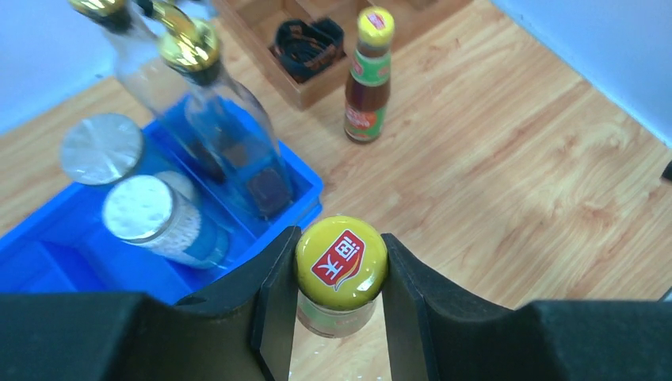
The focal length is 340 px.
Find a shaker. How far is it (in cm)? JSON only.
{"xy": [152, 218], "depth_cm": 27.4}
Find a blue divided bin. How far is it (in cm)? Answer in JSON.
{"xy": [63, 255], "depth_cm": 37.8}
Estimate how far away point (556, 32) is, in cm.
57.8
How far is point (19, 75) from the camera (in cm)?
45.3
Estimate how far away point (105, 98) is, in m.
0.49
